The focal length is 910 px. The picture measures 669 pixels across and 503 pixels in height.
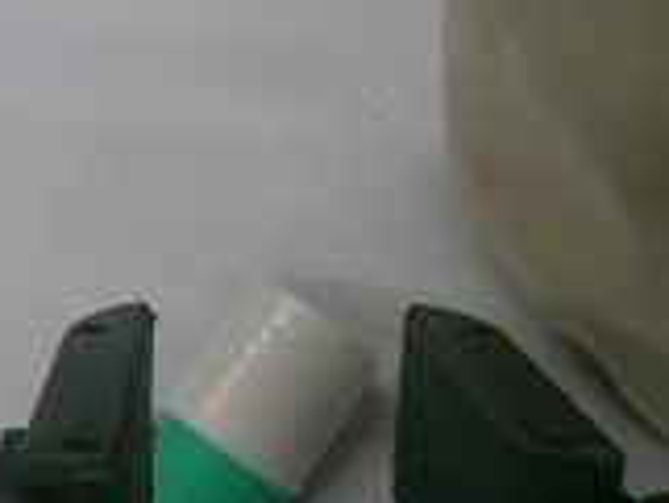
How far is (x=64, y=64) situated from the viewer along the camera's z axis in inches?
7.30

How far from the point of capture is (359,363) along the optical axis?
0.14 m

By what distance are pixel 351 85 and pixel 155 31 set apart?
0.140ft

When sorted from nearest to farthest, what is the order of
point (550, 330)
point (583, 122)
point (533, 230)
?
point (583, 122) → point (533, 230) → point (550, 330)

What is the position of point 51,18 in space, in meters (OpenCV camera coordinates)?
(-0.061, -0.050, 0.190)

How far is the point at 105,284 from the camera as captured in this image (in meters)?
0.17

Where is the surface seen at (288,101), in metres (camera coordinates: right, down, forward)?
(-0.009, -0.029, 0.177)

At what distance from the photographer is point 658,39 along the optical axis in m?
0.08

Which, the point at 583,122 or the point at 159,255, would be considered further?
the point at 159,255

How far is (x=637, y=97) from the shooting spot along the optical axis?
85 millimetres

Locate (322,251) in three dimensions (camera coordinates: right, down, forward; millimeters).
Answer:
(-3, 0, 166)

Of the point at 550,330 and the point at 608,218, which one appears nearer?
the point at 608,218

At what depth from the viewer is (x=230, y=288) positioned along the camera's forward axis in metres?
0.17

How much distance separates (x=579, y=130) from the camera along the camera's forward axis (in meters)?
0.10

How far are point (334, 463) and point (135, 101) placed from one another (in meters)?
0.08

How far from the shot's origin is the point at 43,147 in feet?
0.59

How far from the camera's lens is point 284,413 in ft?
0.44

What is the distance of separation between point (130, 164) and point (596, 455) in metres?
0.12

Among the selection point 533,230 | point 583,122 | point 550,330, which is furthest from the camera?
point 550,330

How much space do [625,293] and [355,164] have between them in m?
0.07

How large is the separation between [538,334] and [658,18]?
8.9cm

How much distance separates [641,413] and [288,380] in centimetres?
5.4

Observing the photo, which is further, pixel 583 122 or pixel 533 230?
pixel 533 230
